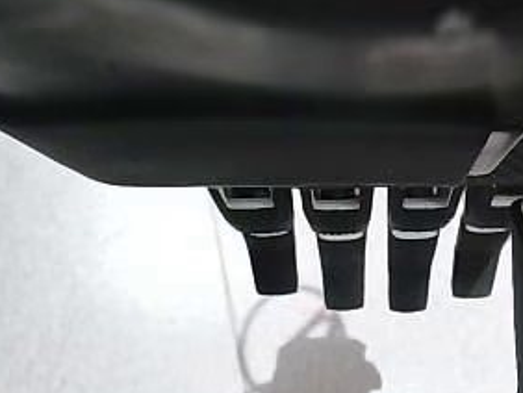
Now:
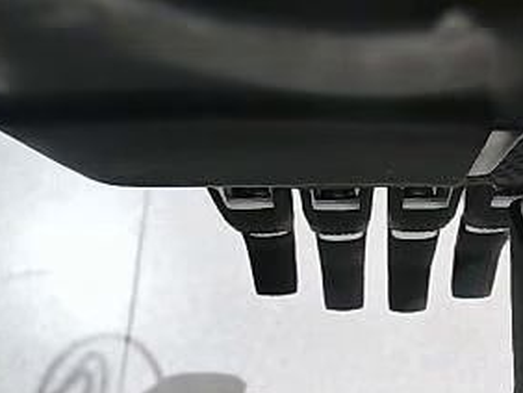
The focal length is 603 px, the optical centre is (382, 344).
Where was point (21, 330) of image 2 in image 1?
[132, 285]
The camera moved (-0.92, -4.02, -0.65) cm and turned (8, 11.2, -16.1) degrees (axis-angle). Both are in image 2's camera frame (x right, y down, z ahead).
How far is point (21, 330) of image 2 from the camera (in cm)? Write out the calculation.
In image 1: (132, 285)
Lens distortion: small
Corrected for the turn = (132, 285) rotated by (-8, -11.2, 16.1) degrees = (3, 276)
Shift in y = 276 - 330 = -54 px
Pixels from centre = 276 - 344 = -68 px
Depth = (focal length * move down - pixels from centre * move ahead) / shift = (603 * (-4.02) - (-68) * (-0.65)) / (-54) = (-2424.06 - 44.2) / (-54) = -2468.26 / (-54) = 45.7 cm
